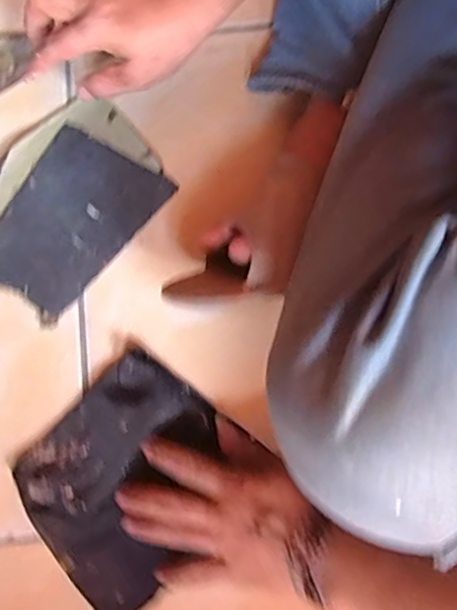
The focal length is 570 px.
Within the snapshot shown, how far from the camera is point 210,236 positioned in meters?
0.396

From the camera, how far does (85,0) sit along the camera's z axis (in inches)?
15.12

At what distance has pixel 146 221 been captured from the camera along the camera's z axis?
0.460 metres

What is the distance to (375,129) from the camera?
33.9cm

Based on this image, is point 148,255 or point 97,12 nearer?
point 97,12

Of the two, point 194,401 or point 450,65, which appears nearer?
point 450,65

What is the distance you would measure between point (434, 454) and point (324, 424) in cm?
4.3

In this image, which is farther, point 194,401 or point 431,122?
point 194,401

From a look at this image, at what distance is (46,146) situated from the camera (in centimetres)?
46.6

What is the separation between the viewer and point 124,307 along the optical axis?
45.1 cm

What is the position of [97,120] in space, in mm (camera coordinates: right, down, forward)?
(-110, -155, 471)

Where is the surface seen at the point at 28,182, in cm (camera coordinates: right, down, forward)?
(-16.5, -10.0, 46.1)

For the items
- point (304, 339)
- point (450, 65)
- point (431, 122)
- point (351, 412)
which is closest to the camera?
point (351, 412)

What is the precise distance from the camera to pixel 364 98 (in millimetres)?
356

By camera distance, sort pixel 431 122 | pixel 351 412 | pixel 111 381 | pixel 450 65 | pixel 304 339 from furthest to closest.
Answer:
pixel 111 381 → pixel 450 65 → pixel 431 122 → pixel 304 339 → pixel 351 412

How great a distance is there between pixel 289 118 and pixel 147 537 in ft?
1.103

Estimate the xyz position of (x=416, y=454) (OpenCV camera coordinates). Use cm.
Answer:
(7.2, 5.7, 22.9)

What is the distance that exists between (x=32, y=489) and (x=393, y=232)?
0.316m

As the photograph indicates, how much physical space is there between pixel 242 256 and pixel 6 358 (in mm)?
211

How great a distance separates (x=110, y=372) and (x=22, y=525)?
128mm

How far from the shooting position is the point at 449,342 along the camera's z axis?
238 mm

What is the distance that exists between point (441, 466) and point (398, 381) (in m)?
0.035

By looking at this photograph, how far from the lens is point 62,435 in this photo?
43.9 centimetres
